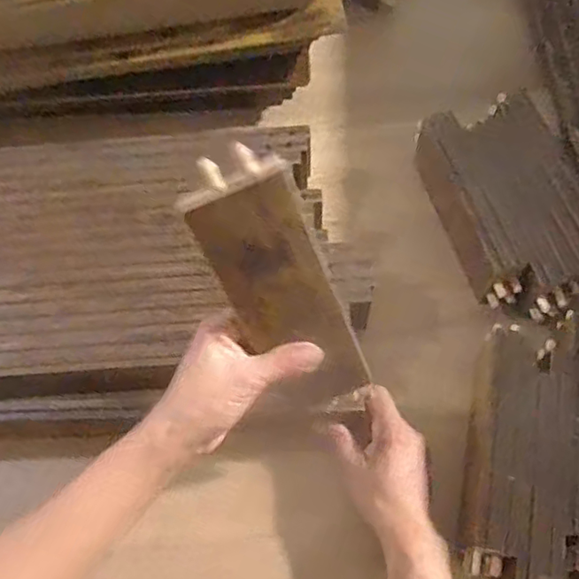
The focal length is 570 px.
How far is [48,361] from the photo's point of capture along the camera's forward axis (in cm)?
47.6

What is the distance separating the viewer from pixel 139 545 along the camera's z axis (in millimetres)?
459

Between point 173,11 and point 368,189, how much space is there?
0.261 metres

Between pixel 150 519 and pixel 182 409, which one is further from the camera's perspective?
pixel 150 519

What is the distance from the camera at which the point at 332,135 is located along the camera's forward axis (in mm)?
661

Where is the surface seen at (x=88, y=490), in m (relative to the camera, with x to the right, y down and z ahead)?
(-0.122, 0.123, 0.335)

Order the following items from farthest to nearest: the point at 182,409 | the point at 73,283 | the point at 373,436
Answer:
the point at 73,283
the point at 373,436
the point at 182,409

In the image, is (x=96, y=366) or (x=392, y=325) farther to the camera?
(x=392, y=325)

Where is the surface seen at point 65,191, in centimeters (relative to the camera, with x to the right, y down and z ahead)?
(-21.7, -9.1, 56.7)

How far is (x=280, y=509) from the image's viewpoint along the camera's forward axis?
46.6 centimetres

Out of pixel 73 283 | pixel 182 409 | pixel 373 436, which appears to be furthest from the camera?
pixel 73 283

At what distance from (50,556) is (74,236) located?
304 mm

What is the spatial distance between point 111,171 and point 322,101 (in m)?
0.252

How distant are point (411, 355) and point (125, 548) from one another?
1.023 feet

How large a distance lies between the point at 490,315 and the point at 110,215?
1.218 feet

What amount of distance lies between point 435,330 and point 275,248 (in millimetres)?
265

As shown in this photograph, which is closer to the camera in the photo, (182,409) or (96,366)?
(182,409)

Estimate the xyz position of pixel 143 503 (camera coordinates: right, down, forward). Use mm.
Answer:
(-94, 138, 352)

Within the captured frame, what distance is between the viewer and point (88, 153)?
23.32 inches

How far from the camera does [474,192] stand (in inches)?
22.07

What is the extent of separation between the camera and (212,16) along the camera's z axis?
0.610 metres

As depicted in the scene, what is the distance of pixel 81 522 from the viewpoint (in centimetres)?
33.3

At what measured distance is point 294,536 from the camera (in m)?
0.460
